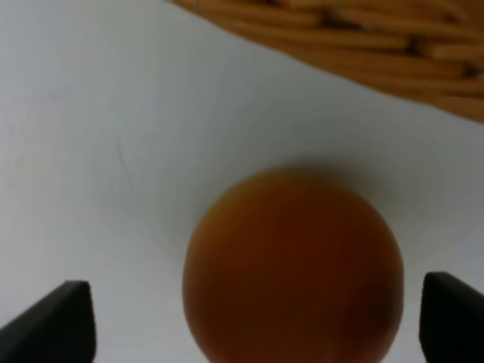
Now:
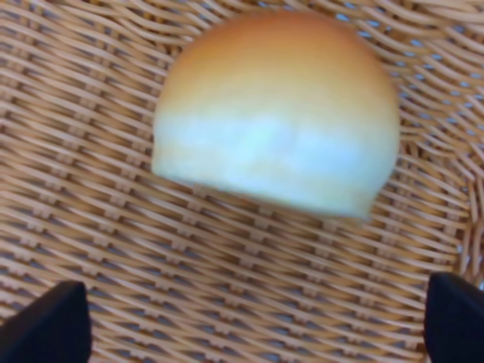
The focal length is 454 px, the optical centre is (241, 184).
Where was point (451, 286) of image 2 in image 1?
on the gripper
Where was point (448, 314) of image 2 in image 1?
on the gripper
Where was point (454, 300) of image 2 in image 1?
on the gripper
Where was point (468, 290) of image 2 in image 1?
on the gripper
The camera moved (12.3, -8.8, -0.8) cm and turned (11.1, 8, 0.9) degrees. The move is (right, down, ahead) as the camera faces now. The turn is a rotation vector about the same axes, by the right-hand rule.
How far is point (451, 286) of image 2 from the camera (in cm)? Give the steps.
In image 1: it moves with the camera, so can't triangulate
Depth by eye ≈ 10.6 cm
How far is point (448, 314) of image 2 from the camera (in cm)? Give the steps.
In image 1: it moves with the camera, so can't triangulate
Depth by eye ≈ 10.7 cm
